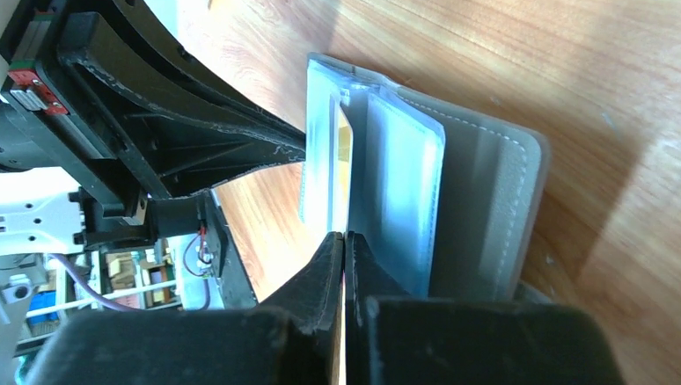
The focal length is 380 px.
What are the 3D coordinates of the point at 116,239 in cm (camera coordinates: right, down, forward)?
(-25.2, 5.3, 42.3)

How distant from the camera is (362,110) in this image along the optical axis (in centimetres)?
14.1

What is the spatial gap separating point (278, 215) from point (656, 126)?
24.4cm

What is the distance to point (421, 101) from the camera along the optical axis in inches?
5.18

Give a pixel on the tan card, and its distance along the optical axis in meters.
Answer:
(343, 158), 0.144 meters

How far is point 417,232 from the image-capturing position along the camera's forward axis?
0.12 m

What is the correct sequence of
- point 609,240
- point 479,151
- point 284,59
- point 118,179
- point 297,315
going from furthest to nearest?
point 284,59
point 118,179
point 479,151
point 609,240
point 297,315

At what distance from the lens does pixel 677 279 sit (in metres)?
0.08

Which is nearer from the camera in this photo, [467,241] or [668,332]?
[668,332]

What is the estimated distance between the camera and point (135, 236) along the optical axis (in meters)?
0.44

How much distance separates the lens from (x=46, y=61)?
12.0cm

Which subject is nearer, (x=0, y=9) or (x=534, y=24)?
(x=534, y=24)

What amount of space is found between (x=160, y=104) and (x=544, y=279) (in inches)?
5.91

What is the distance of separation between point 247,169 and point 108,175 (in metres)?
0.07

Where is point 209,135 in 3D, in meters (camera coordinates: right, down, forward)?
(-0.064, -0.028, 0.186)

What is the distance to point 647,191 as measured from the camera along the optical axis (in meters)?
0.08

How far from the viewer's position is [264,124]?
0.20 meters
